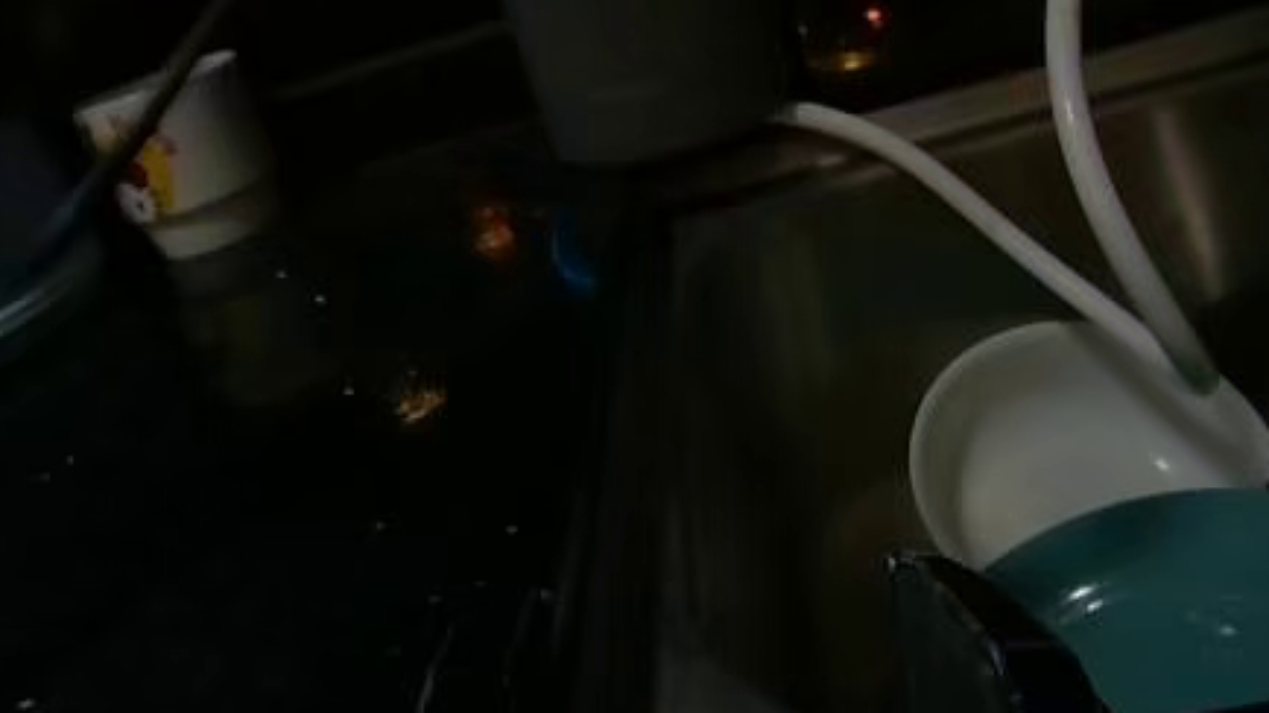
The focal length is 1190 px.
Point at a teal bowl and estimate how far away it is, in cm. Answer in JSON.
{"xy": [1203, 600], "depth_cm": 32.5}
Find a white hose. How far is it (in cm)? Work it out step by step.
Location: (846, 127)
Opposite edges: (801, 103), (1142, 324)
Apparent span = √((1142 - 801)² + (324 - 103)²) = 406 px
Physical span ≈ 15.7 cm
Depth = focal length · physical span / apparent span = 1190 · 15.7 / 406 = 46.0 cm
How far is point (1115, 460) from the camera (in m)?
0.433
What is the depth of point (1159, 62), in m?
0.450
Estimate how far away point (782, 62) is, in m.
0.491
